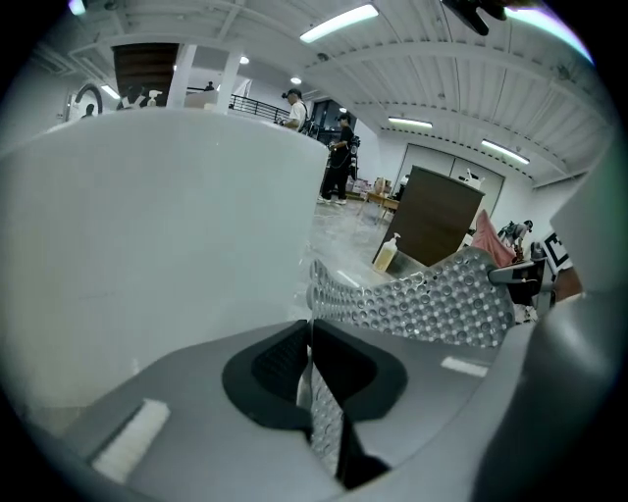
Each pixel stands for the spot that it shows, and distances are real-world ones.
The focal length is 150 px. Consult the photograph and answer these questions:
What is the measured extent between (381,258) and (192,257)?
3.425 ft

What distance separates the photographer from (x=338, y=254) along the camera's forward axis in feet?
3.687

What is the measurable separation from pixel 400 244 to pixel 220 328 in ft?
3.498

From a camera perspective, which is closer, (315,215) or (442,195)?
(442,195)

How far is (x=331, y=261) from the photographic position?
1.017 meters

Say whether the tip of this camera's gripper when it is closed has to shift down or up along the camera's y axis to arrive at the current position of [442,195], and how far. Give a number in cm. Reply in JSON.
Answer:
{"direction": "up", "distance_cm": 36.9}

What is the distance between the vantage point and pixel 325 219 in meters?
1.860

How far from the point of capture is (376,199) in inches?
88.74

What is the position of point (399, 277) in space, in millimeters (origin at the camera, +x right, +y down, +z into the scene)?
(680, 225, 1019)

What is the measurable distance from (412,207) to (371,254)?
1.814 ft

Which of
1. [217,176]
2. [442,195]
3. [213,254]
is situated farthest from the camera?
[442,195]

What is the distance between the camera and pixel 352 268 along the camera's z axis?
1.004 m

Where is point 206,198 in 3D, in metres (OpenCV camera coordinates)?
(-0.115, -0.055, 0.140)

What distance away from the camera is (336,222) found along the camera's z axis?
6.155 feet

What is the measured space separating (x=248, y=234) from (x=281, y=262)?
0.090 meters

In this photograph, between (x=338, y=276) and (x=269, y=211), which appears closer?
(x=269, y=211)

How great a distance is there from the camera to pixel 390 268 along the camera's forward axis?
112.2 centimetres

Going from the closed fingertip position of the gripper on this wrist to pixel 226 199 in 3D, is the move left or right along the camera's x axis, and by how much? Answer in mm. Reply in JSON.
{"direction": "left", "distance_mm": 106}

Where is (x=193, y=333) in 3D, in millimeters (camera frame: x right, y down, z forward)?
(-202, 148, 196)

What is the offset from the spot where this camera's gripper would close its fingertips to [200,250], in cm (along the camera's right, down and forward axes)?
(-14.3, -5.1, 4.8)

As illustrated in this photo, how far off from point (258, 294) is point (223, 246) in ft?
0.415

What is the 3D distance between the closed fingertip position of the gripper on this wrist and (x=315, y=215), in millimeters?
1862

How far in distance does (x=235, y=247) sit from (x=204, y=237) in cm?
4.3

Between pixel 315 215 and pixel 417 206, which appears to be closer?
pixel 417 206

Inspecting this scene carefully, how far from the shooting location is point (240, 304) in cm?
24.3

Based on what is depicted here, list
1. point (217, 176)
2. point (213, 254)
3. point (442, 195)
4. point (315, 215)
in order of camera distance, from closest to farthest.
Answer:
1. point (217, 176)
2. point (213, 254)
3. point (442, 195)
4. point (315, 215)

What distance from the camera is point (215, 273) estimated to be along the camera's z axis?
0.599ft
